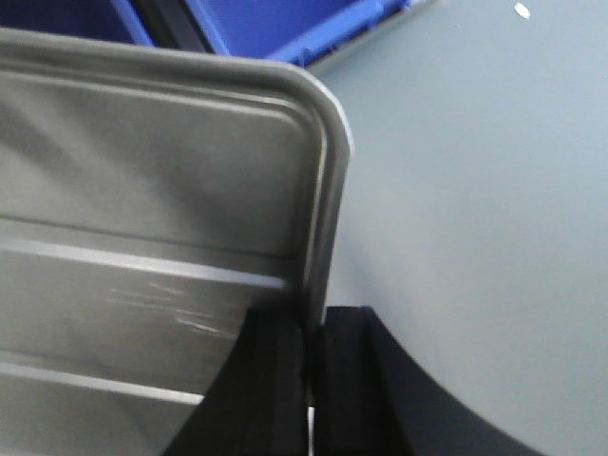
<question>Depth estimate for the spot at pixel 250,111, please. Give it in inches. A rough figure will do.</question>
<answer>~4 in</answer>
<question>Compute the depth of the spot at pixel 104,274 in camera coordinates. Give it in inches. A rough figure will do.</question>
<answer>~5 in</answer>
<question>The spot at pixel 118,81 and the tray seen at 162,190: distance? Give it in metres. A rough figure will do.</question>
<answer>~0.03 m</answer>
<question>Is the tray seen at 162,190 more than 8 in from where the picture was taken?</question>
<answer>no</answer>
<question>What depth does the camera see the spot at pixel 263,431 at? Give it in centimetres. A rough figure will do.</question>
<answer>~7 cm</answer>
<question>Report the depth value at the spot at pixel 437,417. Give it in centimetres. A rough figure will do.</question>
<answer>~7 cm</answer>
